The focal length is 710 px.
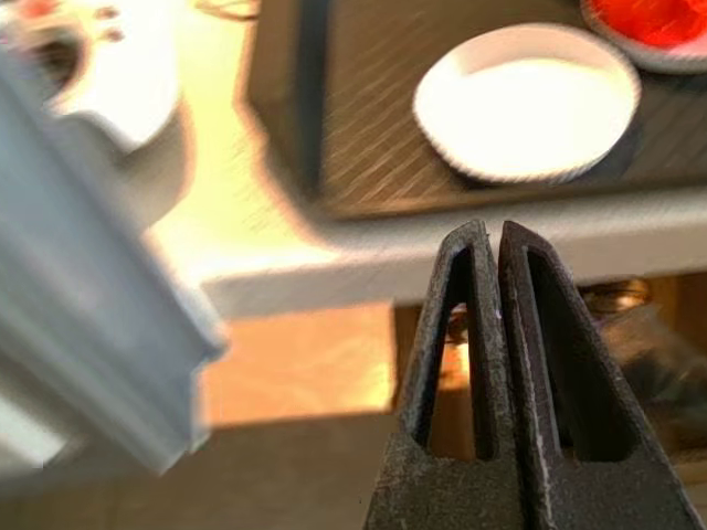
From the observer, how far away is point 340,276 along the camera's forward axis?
352mm

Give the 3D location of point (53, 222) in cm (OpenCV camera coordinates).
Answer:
(-10.5, -1.5, 26.4)

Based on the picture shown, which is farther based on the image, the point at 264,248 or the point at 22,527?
the point at 22,527

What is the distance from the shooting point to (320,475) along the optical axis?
113.6 cm

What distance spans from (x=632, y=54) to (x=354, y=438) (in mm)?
889

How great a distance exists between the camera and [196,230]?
14.48 inches

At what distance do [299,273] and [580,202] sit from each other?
0.140 m

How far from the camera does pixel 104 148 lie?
15.24 inches

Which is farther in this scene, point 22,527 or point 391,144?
point 22,527

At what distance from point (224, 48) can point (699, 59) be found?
0.275 m

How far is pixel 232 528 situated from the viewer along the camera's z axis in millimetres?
1117

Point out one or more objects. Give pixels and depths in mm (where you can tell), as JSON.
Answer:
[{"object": "empty white dish", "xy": [527, 99]}, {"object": "counter", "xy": [609, 248], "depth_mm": 334}]

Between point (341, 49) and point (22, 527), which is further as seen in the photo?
point (22, 527)

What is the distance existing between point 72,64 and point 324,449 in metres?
0.880

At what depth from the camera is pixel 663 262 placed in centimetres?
33.9

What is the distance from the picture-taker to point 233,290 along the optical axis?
35.6 centimetres

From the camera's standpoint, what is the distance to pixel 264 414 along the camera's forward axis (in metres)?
1.215

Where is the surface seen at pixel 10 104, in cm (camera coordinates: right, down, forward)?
(-10.9, -5.2, 24.2)
